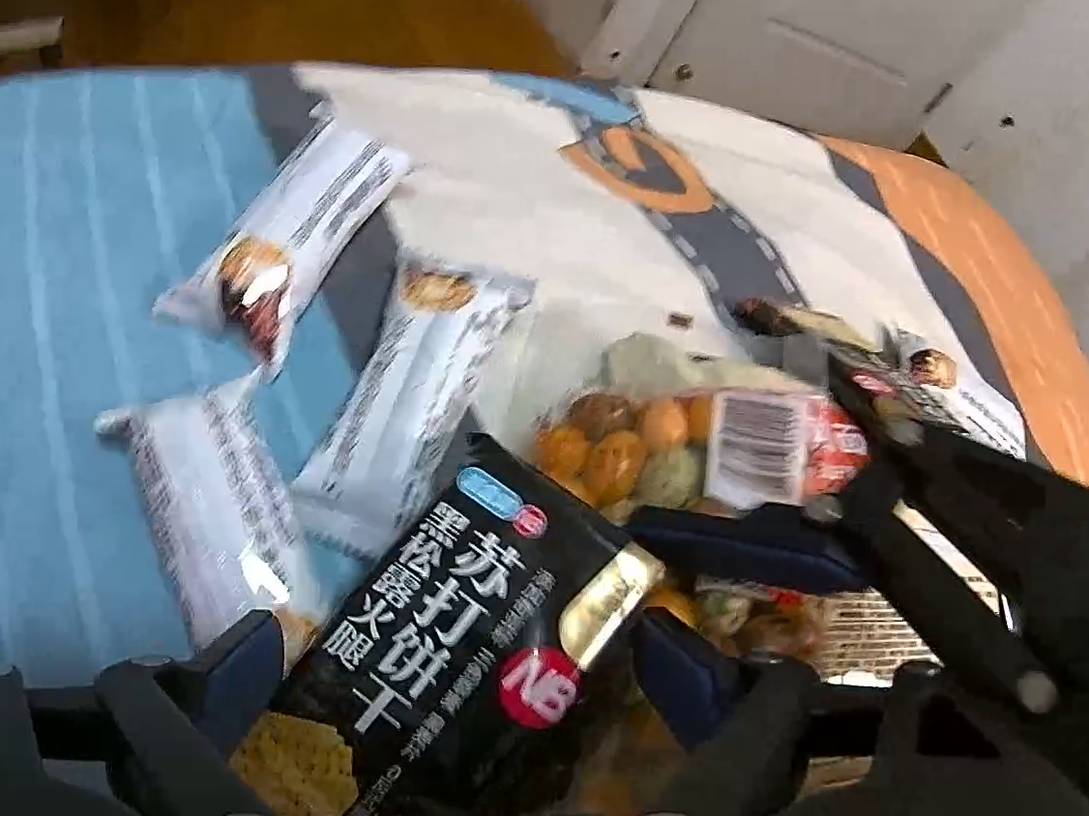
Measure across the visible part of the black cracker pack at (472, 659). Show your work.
True span ≈ 5.9 cm
Edges: (366, 579), (580, 741)
Span in pixels = √((580 − 366)² + (741 − 579)²) = 268 px
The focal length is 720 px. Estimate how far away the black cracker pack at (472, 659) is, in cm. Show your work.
Depth = focal length × true span ÷ span in pixels = 720 × 5.9 ÷ 268 = 15.9 cm
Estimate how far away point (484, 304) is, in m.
0.220
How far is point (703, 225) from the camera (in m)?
0.310
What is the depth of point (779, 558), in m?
0.145
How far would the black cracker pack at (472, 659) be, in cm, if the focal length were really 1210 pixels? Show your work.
Depth = focal length × true span ÷ span in pixels = 1210 × 5.9 ÷ 268 = 26.6 cm
